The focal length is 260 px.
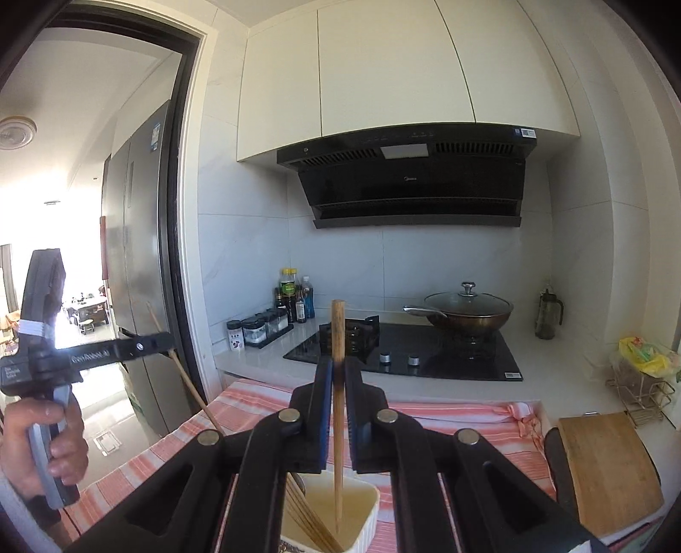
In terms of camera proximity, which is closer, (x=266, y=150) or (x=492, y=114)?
(x=492, y=114)

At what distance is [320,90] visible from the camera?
76.3cm

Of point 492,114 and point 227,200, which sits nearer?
point 492,114

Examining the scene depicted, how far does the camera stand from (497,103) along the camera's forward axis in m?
0.566

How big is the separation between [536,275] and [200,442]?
4.016ft

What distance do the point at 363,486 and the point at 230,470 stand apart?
1.009 feet

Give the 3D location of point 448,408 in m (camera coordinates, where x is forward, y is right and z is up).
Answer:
(0.523, 0.256, -0.305)

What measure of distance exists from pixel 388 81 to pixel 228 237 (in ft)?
2.631

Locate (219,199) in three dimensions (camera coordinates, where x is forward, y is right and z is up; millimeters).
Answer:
(869, -442, 290)

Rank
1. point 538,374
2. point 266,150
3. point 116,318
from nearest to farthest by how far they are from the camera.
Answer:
point 538,374 < point 266,150 < point 116,318

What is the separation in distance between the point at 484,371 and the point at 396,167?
29.38 inches

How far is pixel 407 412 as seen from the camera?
0.555 m

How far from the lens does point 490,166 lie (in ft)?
2.498

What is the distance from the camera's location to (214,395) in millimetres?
816

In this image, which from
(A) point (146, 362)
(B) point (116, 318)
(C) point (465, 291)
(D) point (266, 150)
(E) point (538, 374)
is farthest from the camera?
(B) point (116, 318)

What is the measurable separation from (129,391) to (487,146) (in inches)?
101.56

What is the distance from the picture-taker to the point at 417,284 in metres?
1.125

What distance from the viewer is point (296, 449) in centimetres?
6.7

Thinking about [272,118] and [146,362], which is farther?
[146,362]

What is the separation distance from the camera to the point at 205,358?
2.630 feet

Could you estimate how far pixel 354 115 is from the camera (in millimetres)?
739

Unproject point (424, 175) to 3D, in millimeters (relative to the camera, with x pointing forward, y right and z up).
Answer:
(879, 306, 374)

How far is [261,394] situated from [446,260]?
2.901 feet
